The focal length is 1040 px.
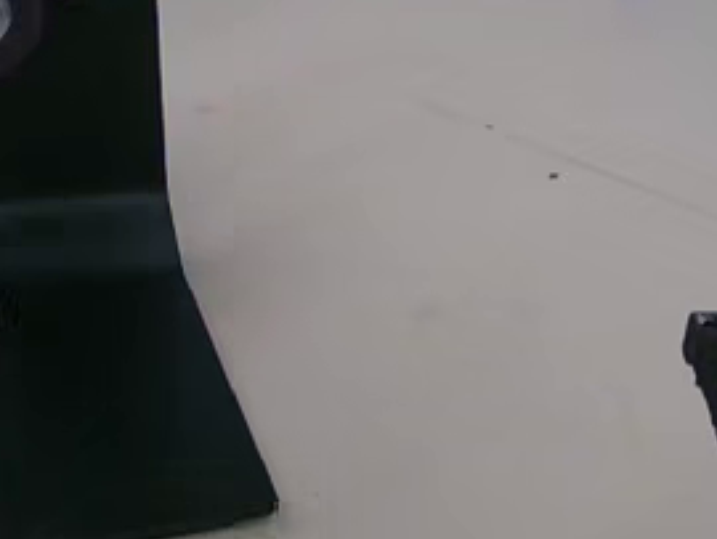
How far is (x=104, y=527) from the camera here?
19.6cm

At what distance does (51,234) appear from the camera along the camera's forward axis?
0.270 meters

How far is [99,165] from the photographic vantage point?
0.271 metres

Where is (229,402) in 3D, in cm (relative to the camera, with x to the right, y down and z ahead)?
(-2.9, 2.9, 23.0)

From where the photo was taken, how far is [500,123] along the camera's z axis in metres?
0.376

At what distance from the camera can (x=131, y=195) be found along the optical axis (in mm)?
278

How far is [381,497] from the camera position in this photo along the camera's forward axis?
211mm

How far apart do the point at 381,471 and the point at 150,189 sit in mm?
108

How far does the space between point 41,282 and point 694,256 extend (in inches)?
7.06

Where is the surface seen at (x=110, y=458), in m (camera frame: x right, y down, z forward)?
(-0.052, 0.039, 0.212)

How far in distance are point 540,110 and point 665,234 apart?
0.092 metres

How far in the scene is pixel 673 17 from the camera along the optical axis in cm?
49.2

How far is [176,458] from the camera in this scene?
0.700 ft

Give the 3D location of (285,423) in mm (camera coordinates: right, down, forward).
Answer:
(-17, 34, 228)

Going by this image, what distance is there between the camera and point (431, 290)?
0.277 meters

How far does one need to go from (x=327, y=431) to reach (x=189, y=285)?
0.066 metres
